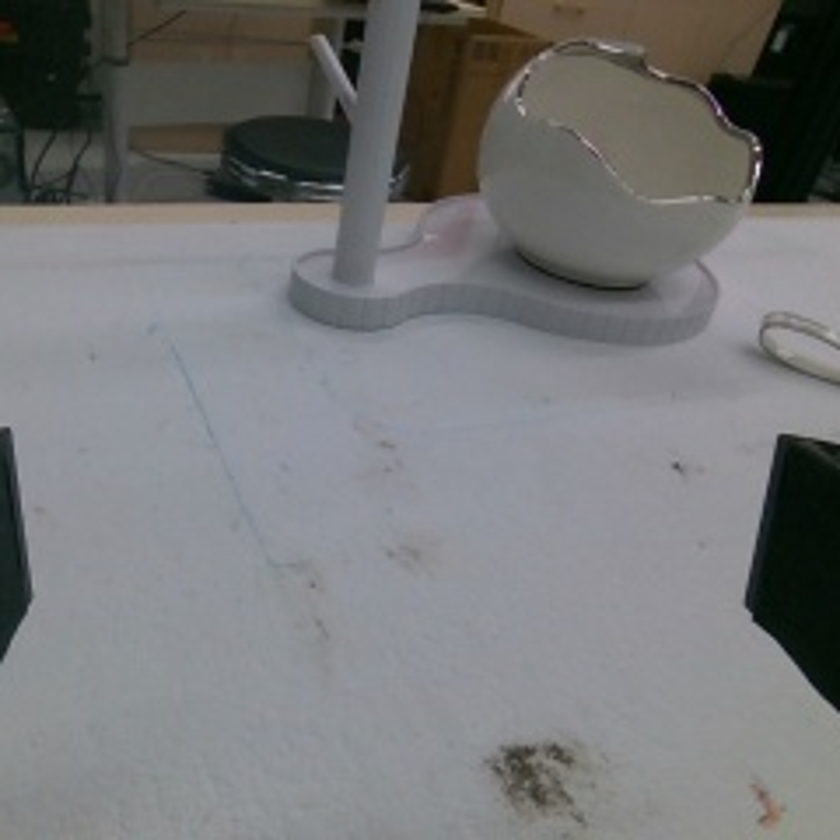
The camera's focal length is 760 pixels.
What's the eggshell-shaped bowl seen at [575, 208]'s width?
4.9in.
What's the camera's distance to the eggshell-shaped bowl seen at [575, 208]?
13.8in.
